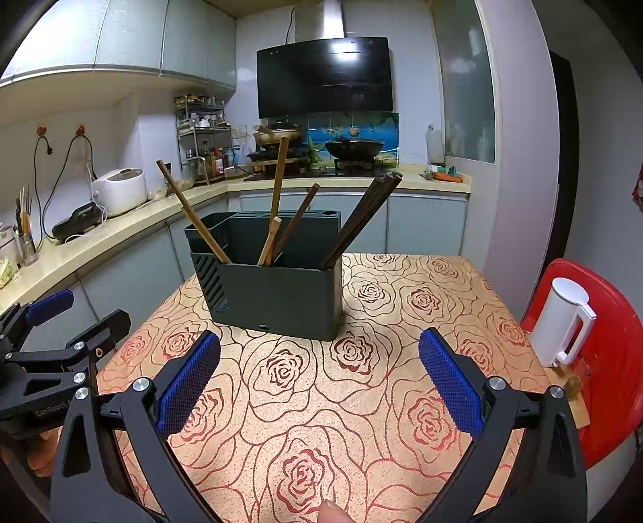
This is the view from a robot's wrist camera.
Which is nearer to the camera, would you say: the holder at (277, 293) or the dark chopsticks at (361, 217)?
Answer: The dark chopsticks, it seems.
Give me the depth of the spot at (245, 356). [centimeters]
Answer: The camera is 31.0 centimeters from the spot at (245, 356).
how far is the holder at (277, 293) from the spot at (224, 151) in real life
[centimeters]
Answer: Approximately 154.5 centimeters.
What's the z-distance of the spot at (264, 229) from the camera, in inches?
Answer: I'd say 12.7 inches.
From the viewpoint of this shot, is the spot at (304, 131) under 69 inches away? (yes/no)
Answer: Yes.
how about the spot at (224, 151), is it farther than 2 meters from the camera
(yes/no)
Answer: No.
